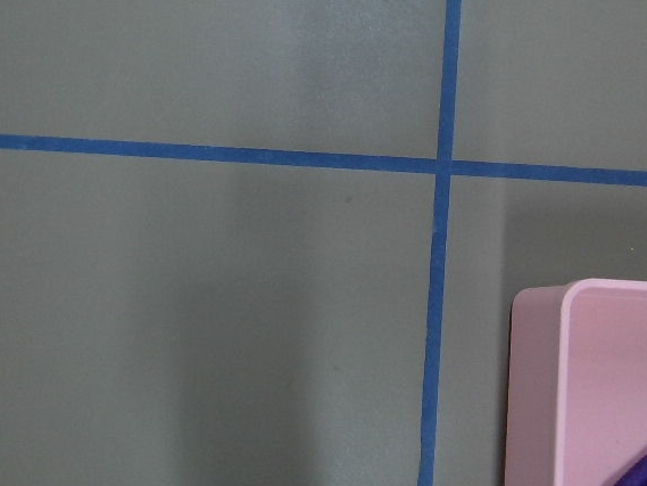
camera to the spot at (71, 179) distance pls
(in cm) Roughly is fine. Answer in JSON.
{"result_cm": 36}
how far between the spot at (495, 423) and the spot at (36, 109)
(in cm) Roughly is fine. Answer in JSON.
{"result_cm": 38}
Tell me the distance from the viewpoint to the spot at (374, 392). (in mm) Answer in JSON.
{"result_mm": 348}
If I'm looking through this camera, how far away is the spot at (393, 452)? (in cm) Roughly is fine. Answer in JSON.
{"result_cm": 35}
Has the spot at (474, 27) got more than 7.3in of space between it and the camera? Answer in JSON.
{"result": true}
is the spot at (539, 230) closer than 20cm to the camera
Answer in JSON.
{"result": false}
